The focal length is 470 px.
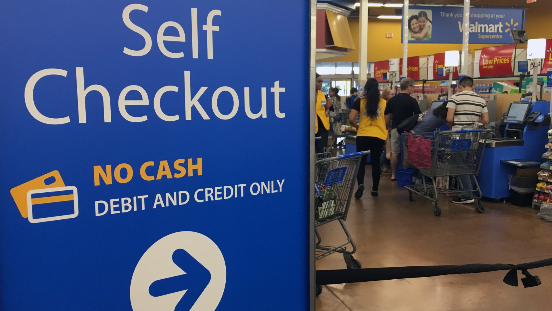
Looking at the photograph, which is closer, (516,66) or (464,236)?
(464,236)

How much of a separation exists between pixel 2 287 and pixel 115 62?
652mm

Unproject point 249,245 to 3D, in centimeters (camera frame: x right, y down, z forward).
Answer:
(-9, 30, 155)

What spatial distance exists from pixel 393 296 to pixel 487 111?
3.58m

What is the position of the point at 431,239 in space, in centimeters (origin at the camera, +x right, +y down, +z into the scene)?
(144, 78, 437)

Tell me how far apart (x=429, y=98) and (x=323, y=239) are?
5242 millimetres

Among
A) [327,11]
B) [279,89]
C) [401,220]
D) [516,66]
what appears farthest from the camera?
[516,66]

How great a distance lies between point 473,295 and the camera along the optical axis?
313 centimetres

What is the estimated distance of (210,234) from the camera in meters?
1.49

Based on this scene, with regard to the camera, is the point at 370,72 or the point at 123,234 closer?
the point at 123,234

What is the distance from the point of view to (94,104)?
1.26m

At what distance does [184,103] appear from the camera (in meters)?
1.39

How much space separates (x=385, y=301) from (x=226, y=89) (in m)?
2.17

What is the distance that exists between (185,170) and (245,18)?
497mm

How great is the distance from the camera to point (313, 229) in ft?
5.35

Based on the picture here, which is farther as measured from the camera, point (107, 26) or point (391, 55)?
point (391, 55)

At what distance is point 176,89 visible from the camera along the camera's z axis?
4.51ft

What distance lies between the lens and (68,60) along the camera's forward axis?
1217 millimetres

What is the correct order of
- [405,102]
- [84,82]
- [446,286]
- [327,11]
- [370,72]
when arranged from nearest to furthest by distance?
[84,82], [446,286], [327,11], [405,102], [370,72]

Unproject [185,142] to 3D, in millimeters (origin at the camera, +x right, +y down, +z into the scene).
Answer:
(-272, -40, 1408)

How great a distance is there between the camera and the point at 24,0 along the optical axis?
3.76 ft

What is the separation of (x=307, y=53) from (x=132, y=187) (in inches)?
27.6

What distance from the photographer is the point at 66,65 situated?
122 cm
